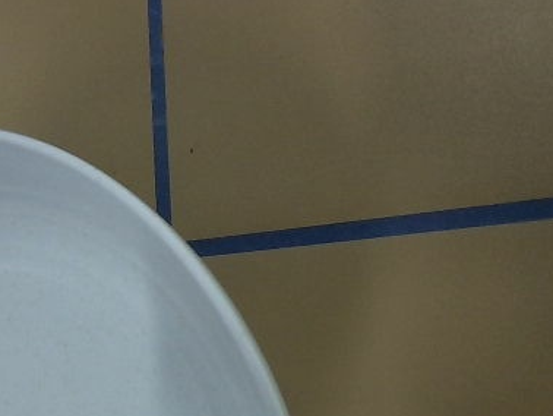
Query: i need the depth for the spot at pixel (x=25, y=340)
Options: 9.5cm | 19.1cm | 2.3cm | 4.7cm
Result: 19.1cm
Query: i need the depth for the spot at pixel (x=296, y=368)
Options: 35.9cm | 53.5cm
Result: 35.9cm
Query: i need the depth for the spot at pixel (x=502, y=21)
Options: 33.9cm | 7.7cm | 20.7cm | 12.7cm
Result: 33.9cm
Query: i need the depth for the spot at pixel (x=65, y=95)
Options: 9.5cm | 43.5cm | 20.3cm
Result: 43.5cm
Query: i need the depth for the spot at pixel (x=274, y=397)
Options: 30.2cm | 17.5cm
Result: 17.5cm
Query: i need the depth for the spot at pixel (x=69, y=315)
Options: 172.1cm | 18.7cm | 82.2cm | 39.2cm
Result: 18.7cm
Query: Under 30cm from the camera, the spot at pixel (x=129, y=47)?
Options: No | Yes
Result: No
